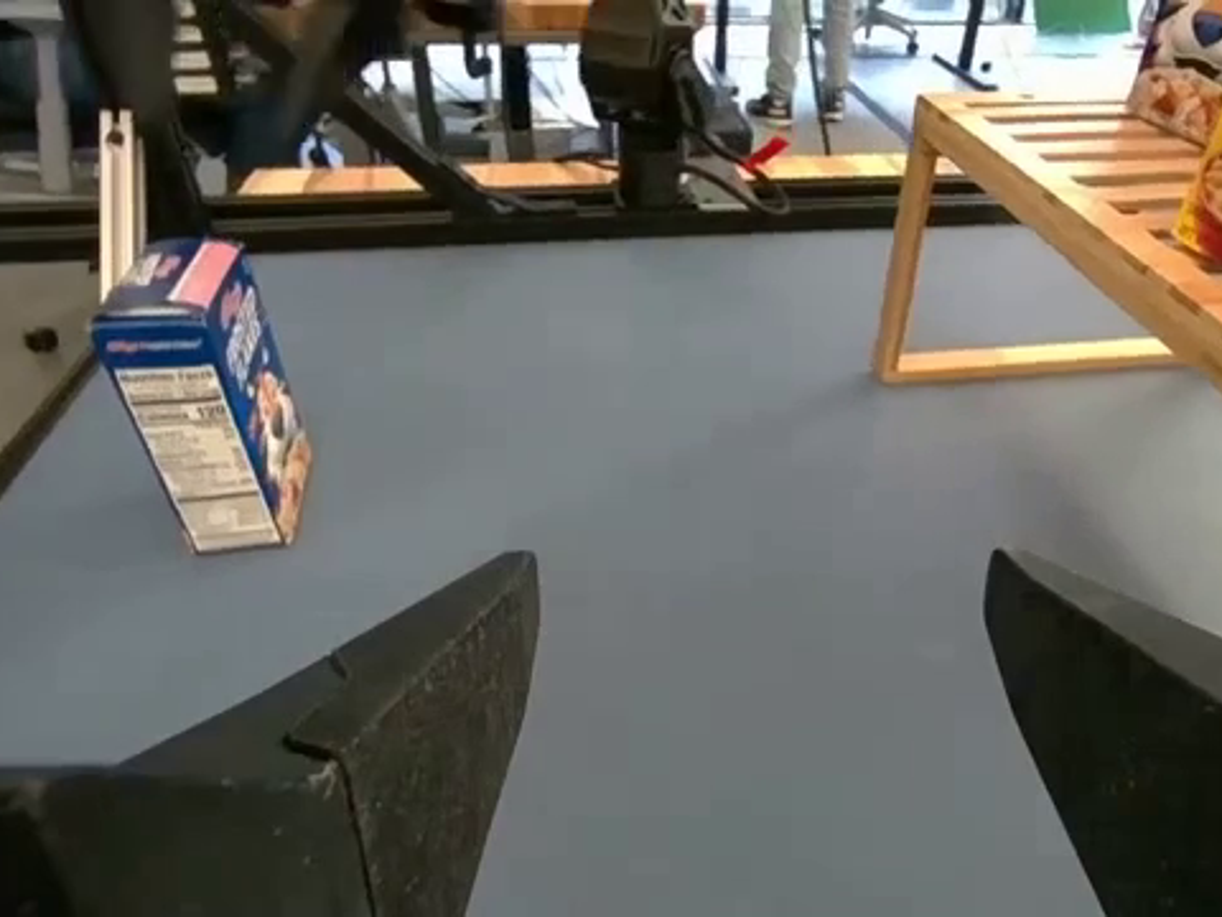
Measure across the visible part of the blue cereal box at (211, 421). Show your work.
True size ≈ 13.7 cm
Endpoints: (150, 245), (255, 545)
Size in the image = √((255 − 150)² + (545 − 245)²) = 318 px
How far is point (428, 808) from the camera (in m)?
0.073
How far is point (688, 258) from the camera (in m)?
0.656
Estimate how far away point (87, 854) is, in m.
0.038
